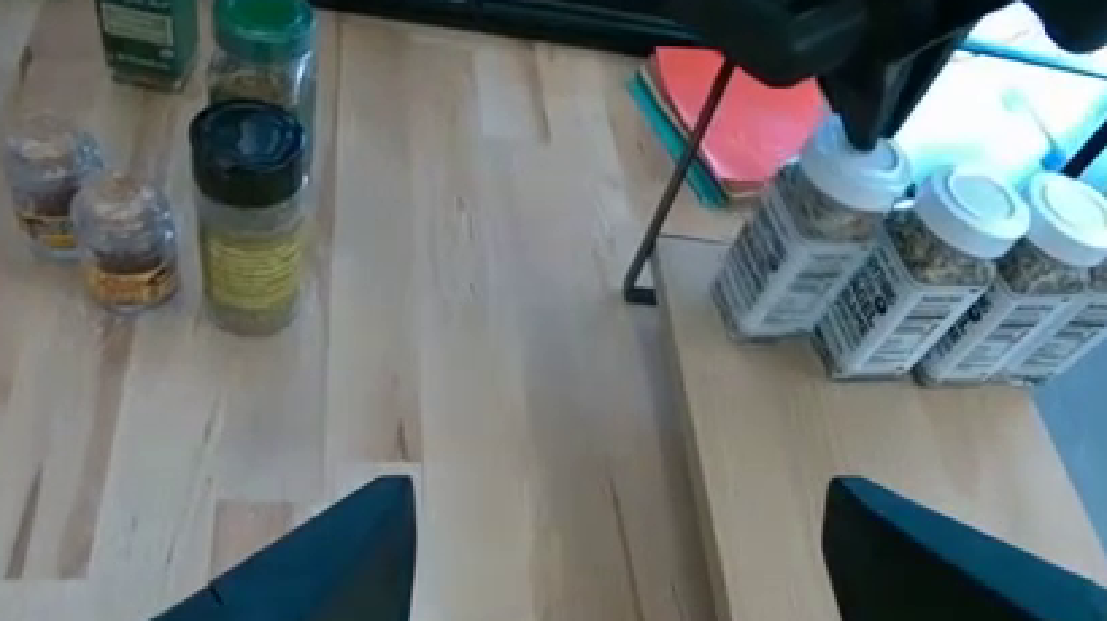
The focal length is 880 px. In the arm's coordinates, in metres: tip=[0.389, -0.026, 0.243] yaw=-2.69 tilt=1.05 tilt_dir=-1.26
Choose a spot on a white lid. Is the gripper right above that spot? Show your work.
White lid: pixel (973, 211)
Spot straight below the gripper: below the picture
Error right in the picture ≈ 0.187 m
Error up in the picture ≈ 0.212 m
Picture right, in the arm's axes = (cos(yaw), sin(yaw)) = (cos(-2.69), sin(-2.69)) = (-0.900, -0.436)
Picture up, in the arm's axes = (-sin(yaw), cos(yaw)) = (0.436, -0.900)
Move = error right × picture right + error up × picture up = 0.187 × (-0.900, -0.436) + 0.212 × (0.436, -0.900) = (-0.076, -0.272) m
New position = tip + move = (0.389, -0.026) + (-0.076, -0.272) = (0.313, -0.298) m
Length of the move = √((-0.076)² + (-0.272)²) = 0.282 m
Lined up (within 0.02 m)? 0.282 ≥ 0.02, so no
